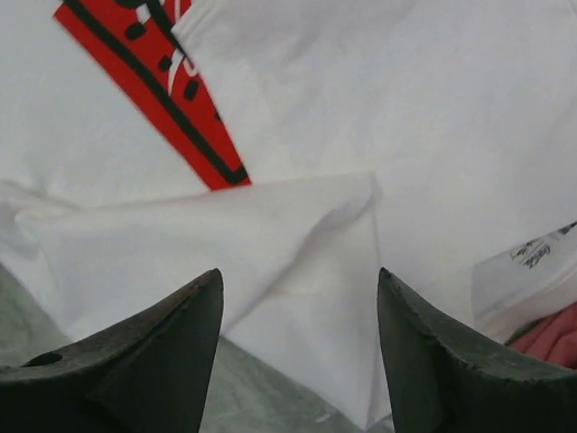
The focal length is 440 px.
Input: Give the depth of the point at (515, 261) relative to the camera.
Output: 9.6 inches.
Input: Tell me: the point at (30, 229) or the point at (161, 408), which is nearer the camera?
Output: The point at (161, 408).
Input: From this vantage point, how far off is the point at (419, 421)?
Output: 3.3 inches.
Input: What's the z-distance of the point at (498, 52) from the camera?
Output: 8.7 inches.
